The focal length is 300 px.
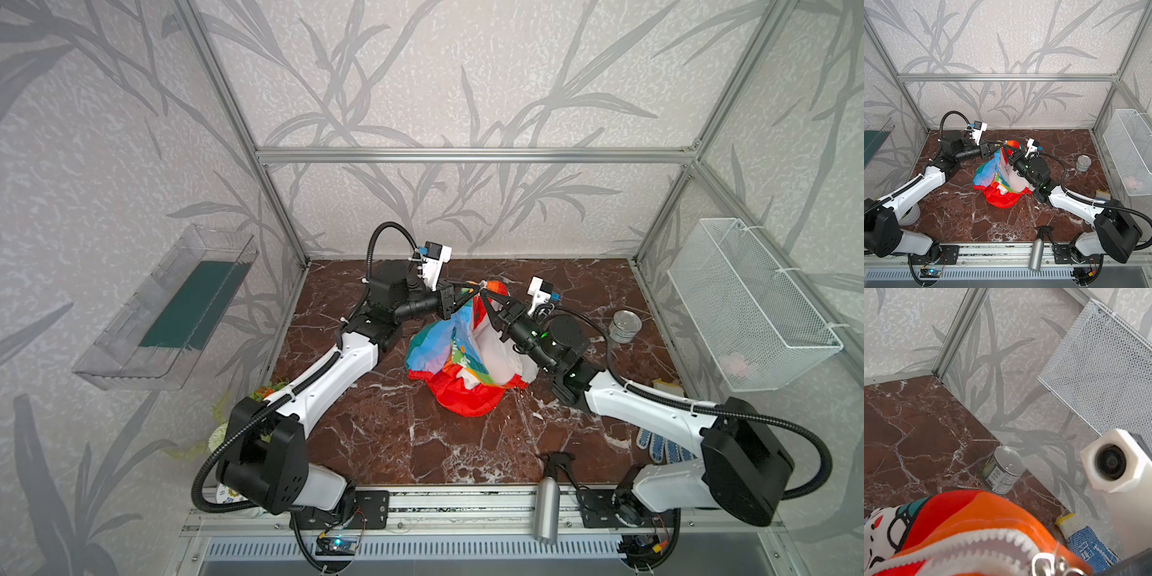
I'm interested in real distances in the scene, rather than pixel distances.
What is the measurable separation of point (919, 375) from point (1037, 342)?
11.87 inches

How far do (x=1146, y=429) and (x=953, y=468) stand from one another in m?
0.417

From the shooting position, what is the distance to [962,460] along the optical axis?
0.621 meters

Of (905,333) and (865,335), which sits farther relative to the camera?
(905,333)

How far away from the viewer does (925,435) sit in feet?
2.013

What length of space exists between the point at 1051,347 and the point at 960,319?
0.807 ft

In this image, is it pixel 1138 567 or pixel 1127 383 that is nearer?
pixel 1138 567

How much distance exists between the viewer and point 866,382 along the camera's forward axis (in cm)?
62.3

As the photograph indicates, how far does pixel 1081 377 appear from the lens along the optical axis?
2.183 ft

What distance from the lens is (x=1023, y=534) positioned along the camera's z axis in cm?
10.2

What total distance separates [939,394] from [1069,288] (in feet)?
1.244

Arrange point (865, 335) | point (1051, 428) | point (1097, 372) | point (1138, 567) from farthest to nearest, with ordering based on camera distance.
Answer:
point (1051, 428)
point (1097, 372)
point (865, 335)
point (1138, 567)

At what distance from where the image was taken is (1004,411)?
81.0 cm

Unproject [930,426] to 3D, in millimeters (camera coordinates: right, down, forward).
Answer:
(-163, -10, 640)

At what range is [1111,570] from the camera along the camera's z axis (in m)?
0.098

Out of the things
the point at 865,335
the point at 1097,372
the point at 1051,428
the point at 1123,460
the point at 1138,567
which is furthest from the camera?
the point at 1051,428

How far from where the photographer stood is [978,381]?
82.2 cm

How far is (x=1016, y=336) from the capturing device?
0.742 metres

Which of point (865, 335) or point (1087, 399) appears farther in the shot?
point (1087, 399)

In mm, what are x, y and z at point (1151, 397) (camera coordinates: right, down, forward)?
(303, -67, 609)

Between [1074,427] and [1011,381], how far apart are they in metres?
0.198

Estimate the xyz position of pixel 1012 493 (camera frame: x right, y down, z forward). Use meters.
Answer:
(0.012, 0.125, 0.639)

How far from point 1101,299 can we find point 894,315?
437 mm
